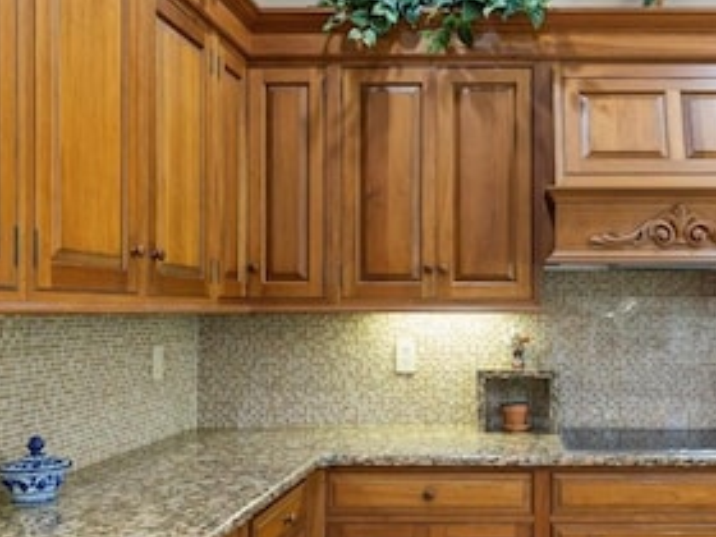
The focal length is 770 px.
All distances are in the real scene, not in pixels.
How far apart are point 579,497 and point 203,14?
76.6 inches

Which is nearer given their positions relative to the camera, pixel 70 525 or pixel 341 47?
pixel 70 525

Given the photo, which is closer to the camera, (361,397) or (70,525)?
(70,525)

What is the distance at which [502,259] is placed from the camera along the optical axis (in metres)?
2.79

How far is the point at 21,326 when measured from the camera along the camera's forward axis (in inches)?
89.5

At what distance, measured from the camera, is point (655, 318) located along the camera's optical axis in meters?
2.95

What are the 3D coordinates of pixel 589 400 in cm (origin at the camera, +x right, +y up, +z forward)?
(94, -53, 298)

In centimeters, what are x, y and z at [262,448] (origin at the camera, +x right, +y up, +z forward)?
(-31, -63, 276)

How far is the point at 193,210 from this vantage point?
98.6 inches

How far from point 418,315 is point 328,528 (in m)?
0.92

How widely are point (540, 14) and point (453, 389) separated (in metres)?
1.46

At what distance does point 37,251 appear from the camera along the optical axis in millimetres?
1715

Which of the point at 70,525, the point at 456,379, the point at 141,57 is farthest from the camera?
the point at 456,379

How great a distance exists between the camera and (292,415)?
322cm

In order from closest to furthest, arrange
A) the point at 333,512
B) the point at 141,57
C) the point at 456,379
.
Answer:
the point at 141,57, the point at 333,512, the point at 456,379

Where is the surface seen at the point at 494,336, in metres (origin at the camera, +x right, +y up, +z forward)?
(0.56, -0.28, 3.07)

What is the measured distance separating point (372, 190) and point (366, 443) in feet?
3.02

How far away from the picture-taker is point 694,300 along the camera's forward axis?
9.61 ft

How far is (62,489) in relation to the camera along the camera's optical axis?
221 cm

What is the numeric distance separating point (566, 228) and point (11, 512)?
180 cm

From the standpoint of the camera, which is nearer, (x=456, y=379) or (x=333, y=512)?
(x=333, y=512)

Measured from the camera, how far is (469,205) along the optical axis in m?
2.83

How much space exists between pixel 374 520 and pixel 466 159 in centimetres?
131
